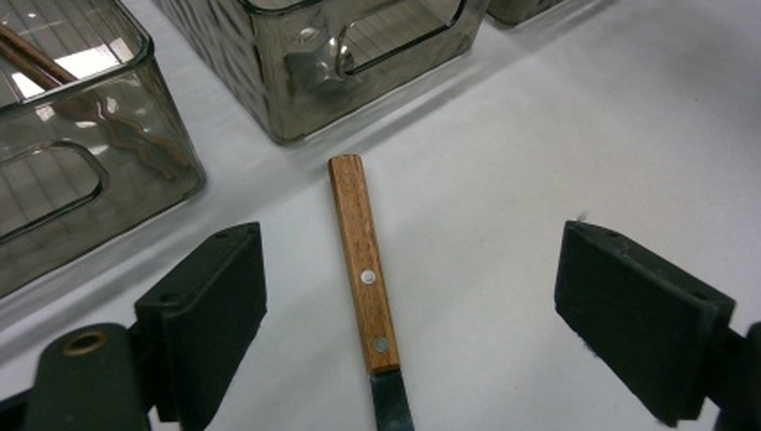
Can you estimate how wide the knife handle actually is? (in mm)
~14 mm
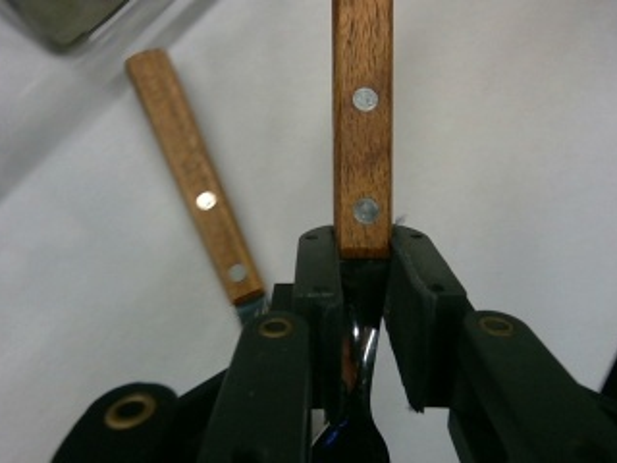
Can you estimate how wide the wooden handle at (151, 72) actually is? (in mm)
~13 mm
